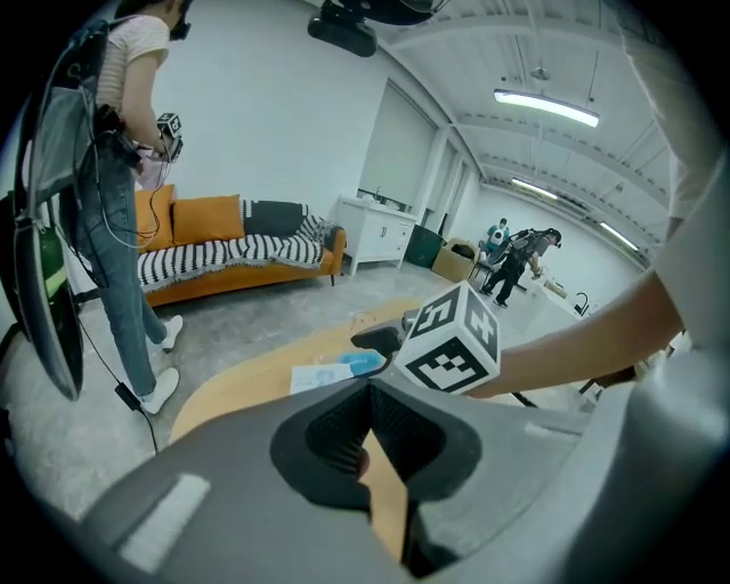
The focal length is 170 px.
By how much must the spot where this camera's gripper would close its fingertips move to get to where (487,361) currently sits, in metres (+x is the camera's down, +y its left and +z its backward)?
(-0.003, -0.084, -0.005)

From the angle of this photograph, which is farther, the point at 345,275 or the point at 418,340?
the point at 345,275

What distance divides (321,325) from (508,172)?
17.168ft

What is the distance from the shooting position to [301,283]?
1.497 meters

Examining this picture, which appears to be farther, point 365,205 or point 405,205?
point 405,205

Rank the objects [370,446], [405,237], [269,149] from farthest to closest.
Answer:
[405,237]
[269,149]
[370,446]

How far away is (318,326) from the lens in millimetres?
1115

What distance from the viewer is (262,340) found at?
0.889 m

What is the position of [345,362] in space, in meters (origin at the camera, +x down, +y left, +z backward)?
(0.142, 0.051, -0.357)

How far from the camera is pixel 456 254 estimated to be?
2536 millimetres

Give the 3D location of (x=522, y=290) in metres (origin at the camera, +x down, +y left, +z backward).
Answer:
(-0.167, -4.356, -3.950)

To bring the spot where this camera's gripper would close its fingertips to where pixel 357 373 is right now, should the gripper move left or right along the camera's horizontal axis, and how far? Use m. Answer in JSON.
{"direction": "left", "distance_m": 0.032}

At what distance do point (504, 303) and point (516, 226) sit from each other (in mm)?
3058

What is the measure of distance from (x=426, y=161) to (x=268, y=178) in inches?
106.88

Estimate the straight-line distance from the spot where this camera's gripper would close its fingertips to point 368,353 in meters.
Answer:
0.283

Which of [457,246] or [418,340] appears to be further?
[457,246]

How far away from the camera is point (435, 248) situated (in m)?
2.684

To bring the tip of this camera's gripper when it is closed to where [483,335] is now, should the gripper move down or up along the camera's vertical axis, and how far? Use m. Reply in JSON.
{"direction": "up", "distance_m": 0.021}

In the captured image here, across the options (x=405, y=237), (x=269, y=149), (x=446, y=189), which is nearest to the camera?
(x=269, y=149)

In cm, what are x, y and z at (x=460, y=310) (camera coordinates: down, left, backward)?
(1.1, -7.1, -12.5)

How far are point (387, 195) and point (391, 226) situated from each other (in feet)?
2.958

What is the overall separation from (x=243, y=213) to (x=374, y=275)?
1493mm

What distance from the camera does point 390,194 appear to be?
2471 millimetres

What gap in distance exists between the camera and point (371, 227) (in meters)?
1.719

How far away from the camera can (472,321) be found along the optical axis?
0.126 m

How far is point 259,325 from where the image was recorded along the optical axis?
966mm

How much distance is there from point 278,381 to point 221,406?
12.0cm
